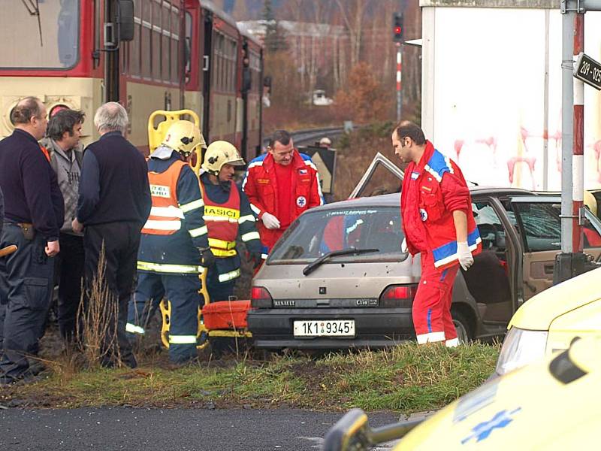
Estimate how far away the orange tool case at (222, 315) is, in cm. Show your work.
Opposite edges: (201, 311), (249, 309)
Real span ~ 35.2 cm
Apparent span = sqrt((249 - 201)**2 + (311 - 309)**2) = 48 px
Focal length ~ 2510 px
Depth = focal length * real span / apparent span = 2510 * 35.2 / 48 = 1840.7 cm
